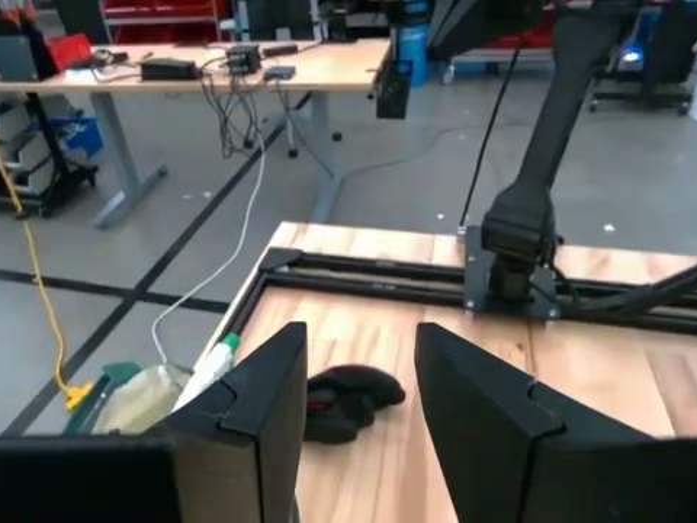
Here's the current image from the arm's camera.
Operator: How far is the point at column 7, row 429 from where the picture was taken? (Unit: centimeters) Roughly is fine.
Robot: 153 cm
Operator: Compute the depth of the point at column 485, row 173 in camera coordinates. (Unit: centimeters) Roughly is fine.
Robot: 292 cm
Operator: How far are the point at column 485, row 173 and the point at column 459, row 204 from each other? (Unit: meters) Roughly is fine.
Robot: 0.42 m
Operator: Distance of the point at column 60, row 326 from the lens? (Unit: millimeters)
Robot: 1944 mm
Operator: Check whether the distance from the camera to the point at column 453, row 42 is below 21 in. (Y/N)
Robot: Y
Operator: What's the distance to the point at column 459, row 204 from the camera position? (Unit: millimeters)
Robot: 2629 mm
